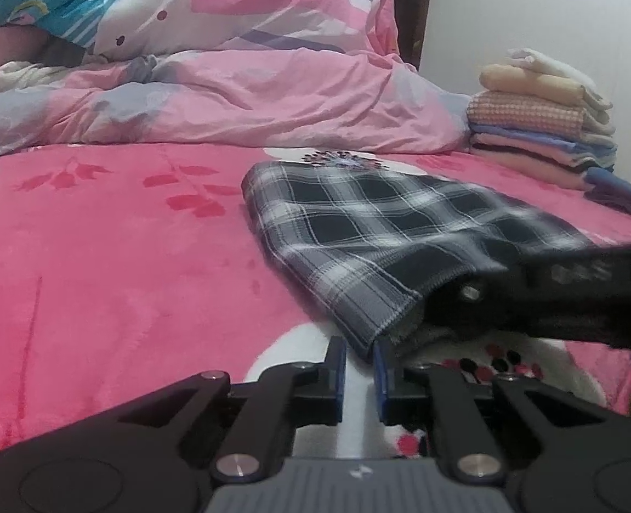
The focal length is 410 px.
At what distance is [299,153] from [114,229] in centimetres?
40.1

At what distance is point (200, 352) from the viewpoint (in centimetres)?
19.0

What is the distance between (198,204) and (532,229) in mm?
310

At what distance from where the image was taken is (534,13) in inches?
59.18

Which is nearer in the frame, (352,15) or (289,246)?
(289,246)

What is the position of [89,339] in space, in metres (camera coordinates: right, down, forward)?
(-0.118, 0.043, 0.184)

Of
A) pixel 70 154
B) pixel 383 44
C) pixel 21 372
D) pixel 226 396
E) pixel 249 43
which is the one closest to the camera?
pixel 226 396

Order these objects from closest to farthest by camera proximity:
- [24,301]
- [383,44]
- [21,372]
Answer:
[21,372] < [24,301] < [383,44]

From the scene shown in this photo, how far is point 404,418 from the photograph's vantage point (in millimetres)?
94

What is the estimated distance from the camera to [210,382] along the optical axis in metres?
0.095

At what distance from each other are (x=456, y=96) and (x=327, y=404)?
99.0 centimetres

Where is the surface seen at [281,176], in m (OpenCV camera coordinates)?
(-0.030, -0.069, 0.350)

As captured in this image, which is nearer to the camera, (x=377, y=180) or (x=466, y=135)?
(x=377, y=180)

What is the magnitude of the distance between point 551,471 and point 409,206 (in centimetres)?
29.9

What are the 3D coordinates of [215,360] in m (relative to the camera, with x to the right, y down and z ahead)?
(-0.048, 0.049, 0.186)

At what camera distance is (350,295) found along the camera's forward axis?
7.72 inches

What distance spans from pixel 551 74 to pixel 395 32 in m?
0.515

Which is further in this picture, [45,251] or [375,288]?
[45,251]

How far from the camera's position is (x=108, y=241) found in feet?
0.967

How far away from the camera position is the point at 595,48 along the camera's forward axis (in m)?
1.263

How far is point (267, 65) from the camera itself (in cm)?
76.1

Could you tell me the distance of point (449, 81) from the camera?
83.30 inches

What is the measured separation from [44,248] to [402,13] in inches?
110.33
